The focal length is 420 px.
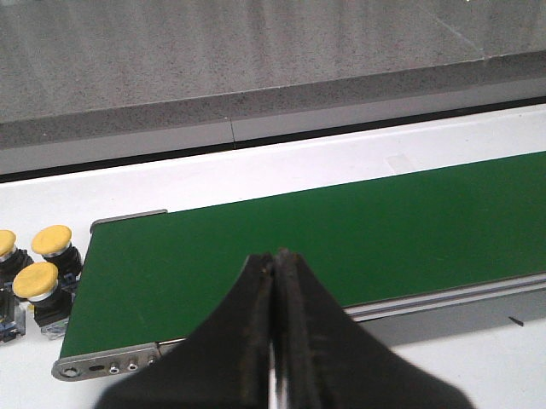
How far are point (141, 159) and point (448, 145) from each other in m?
0.457

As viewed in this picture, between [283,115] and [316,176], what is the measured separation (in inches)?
4.48

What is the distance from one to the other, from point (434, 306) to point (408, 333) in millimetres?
56

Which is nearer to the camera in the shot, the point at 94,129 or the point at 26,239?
the point at 26,239

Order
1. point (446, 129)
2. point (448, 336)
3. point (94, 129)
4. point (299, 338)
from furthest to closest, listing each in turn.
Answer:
point (446, 129)
point (94, 129)
point (448, 336)
point (299, 338)

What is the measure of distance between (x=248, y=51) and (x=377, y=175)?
30.1 centimetres

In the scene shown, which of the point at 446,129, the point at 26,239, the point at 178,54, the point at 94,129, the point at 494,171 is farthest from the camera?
the point at 178,54

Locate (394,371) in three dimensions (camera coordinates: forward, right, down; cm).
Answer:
(6.4, 1.8, 2.8)

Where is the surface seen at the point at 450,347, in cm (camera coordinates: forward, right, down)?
(37.5, 15.6, 14.4)

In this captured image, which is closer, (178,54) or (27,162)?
(27,162)

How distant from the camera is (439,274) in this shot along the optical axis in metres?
0.353

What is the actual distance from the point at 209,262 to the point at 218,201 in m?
0.179

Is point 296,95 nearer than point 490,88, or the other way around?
point 296,95

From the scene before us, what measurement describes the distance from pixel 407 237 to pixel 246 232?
152 mm

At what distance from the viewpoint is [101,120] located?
22.95 inches

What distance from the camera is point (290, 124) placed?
0.640 m

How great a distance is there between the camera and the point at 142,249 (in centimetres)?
40.3

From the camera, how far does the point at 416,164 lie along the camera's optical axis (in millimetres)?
580

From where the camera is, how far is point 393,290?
34.4 cm

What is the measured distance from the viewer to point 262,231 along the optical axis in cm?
40.9

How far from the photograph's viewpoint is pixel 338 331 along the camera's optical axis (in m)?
0.077

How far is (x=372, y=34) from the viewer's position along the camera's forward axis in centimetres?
70.5

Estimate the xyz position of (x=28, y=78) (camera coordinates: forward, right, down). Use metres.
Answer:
(0.669, -0.389, -0.169)
